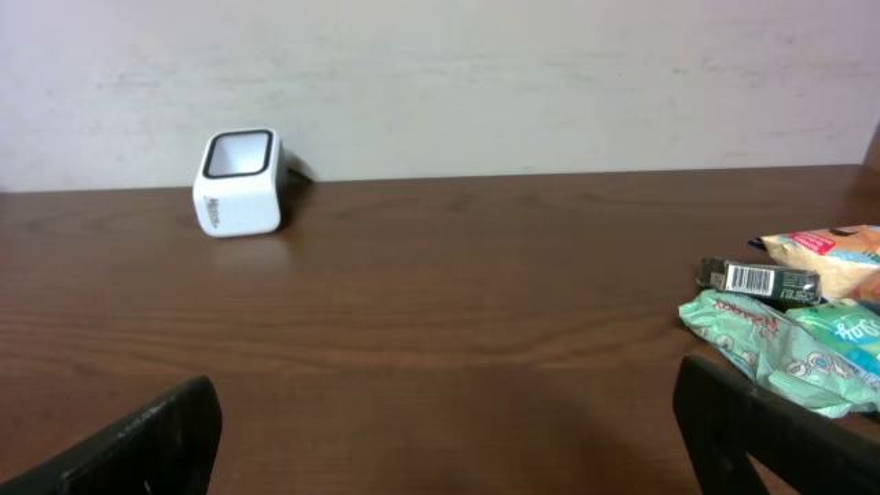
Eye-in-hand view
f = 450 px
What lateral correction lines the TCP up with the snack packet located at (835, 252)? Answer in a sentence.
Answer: The lateral offset of the snack packet located at (835, 252) from the gripper fingertips is 30 cm right.
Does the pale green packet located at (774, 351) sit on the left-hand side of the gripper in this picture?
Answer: No
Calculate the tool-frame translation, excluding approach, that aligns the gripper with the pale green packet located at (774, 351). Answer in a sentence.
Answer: To center the pale green packet located at (774, 351) on the tool axis, the gripper moves 22 cm right and 11 cm down.
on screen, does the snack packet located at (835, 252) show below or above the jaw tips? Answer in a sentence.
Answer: The snack packet located at (835, 252) appears above the jaw tips in the picture.
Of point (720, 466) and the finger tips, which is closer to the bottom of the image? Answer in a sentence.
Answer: Point (720, 466) is closer to the bottom edge than the finger tips.
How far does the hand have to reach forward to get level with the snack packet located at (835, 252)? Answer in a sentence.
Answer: Looking down the gripper's axis, the fingertips are behind the snack packet located at (835, 252) by 24 cm.
